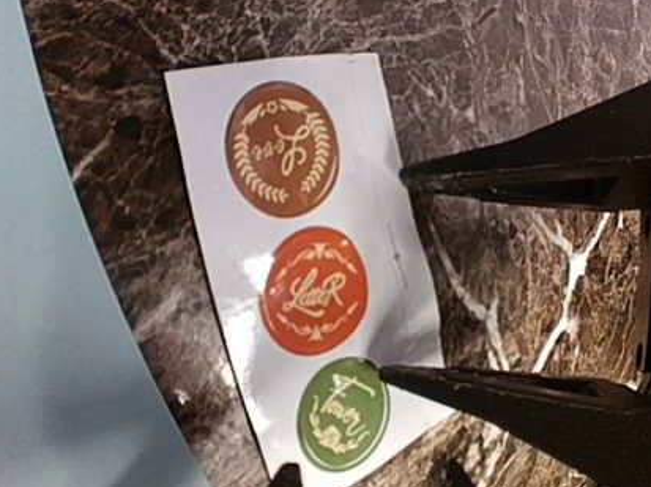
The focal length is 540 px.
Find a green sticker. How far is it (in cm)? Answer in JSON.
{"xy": [344, 402], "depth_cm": 13.7}
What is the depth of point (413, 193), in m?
0.158
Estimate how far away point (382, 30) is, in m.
0.155
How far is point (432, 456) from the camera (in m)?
0.158
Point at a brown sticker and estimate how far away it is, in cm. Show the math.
Pixel: (281, 131)
Edge pixels: (282, 82), (282, 216)
Size in pixels = 216 - 82 = 134 px
True size: about 3.3 cm
Depth = focal length * true size / size in pixels = 540 * 3.3 / 134 = 13.3 cm
